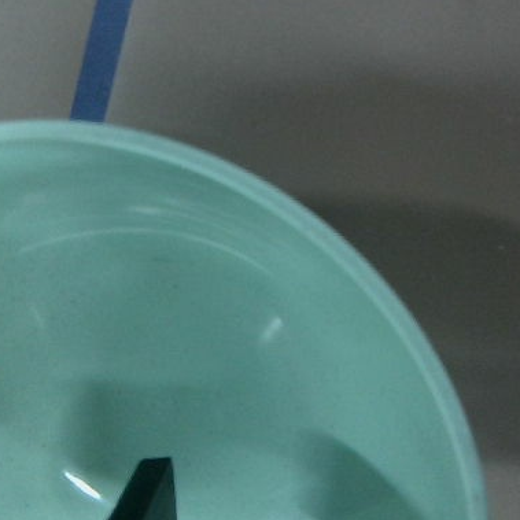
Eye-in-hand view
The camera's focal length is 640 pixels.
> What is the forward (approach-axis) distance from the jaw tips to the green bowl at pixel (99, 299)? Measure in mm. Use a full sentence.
Projected onto the approach axis, the distance from the fingertips to the green bowl at pixel (99, 299) comes to 10 mm.
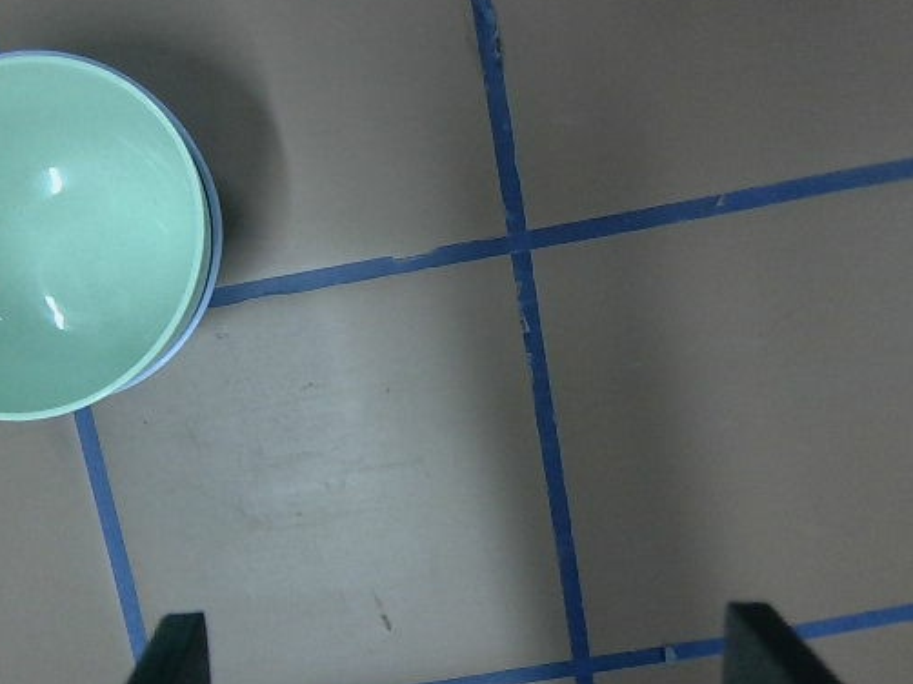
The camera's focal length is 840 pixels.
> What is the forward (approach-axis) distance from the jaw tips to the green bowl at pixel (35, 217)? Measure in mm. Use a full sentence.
Projected onto the approach axis, the distance from the fingertips to the green bowl at pixel (35, 217) comes to 265 mm.
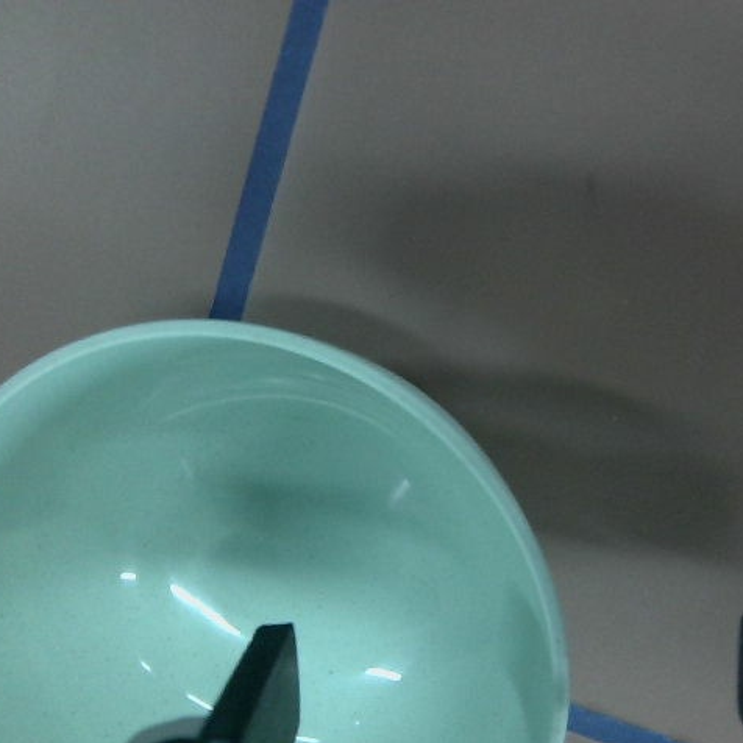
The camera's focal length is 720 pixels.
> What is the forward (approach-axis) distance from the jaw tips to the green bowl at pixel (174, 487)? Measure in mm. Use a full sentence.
Projected onto the approach axis, the distance from the fingertips to the green bowl at pixel (174, 487) comes to 45 mm.
